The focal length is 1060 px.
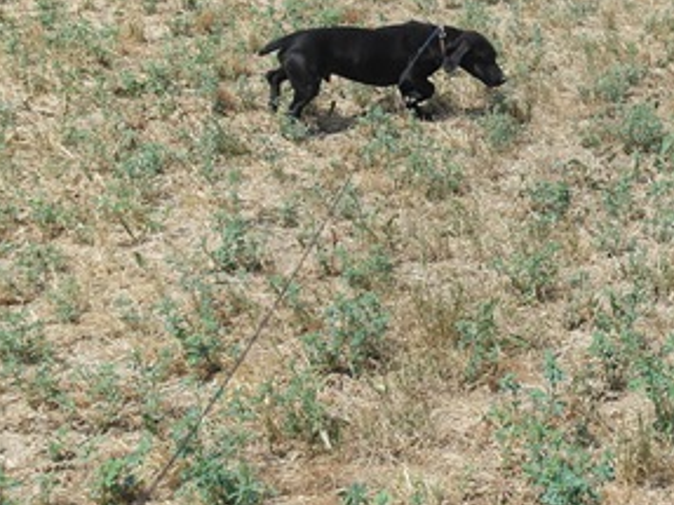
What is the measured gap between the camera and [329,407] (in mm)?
4026

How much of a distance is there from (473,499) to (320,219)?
2.10 metres

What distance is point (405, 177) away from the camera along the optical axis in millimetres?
5628

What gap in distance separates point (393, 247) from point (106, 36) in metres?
3.41

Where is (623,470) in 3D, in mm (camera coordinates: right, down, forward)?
(954, 730, 3526)

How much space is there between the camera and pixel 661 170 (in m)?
5.61

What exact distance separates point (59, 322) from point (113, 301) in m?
0.22

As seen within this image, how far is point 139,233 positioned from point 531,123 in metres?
2.36

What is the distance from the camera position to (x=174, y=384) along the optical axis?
4261 mm

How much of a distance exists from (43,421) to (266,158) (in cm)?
227

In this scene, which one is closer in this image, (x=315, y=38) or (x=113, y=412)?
(x=113, y=412)

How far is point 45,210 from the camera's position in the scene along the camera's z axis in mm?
5435

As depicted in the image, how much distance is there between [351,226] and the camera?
5.30 metres

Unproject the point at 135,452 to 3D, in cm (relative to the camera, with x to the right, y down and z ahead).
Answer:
(-64, 65, 381)

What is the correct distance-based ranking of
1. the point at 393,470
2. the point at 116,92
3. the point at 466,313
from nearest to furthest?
the point at 393,470 < the point at 466,313 < the point at 116,92

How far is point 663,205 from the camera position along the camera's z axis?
5203mm

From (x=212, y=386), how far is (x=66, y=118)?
2.81 m

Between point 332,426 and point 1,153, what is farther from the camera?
point 1,153

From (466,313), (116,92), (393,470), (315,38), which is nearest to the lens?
(393,470)

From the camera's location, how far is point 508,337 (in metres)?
4.28

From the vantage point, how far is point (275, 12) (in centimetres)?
778

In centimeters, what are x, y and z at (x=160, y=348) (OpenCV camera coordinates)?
(-66, 36, 442)

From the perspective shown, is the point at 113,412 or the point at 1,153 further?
the point at 1,153
